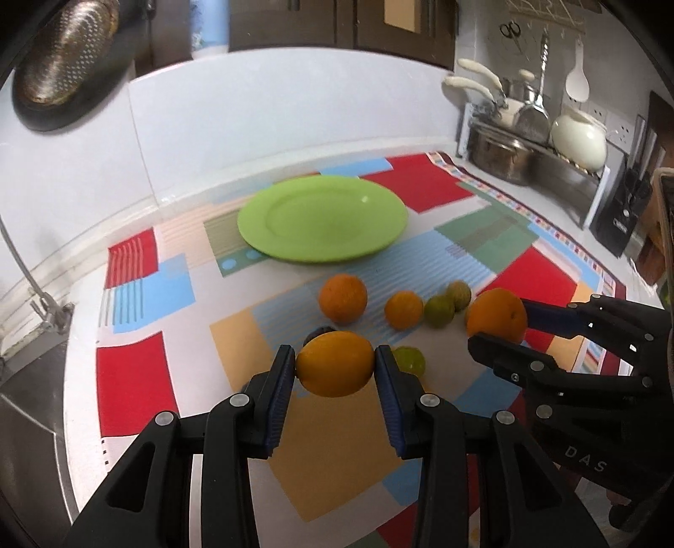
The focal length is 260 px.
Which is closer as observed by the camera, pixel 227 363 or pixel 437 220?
pixel 227 363

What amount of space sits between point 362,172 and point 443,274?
0.913ft

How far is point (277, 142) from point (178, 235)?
8.42 inches

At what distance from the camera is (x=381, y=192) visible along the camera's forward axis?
36.1 cm

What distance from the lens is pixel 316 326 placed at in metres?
0.218

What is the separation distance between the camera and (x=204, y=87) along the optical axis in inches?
9.65

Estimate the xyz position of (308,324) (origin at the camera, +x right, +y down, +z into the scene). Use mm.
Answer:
(-22, 33, 220)

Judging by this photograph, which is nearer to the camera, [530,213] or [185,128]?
[185,128]

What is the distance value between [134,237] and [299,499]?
0.390m

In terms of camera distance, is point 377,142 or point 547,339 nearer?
point 547,339

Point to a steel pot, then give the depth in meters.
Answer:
(498, 158), 0.478 meters

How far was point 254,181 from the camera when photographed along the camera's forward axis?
37.6 centimetres

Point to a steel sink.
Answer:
[30,426]

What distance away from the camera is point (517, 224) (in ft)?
1.156

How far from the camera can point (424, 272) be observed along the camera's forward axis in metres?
0.265

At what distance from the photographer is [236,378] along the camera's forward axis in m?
0.182

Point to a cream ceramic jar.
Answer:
[579,137]

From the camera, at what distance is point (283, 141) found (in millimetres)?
374

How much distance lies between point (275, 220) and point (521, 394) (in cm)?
33.7

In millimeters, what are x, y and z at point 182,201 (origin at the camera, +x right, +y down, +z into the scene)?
(-229, -128, 327)
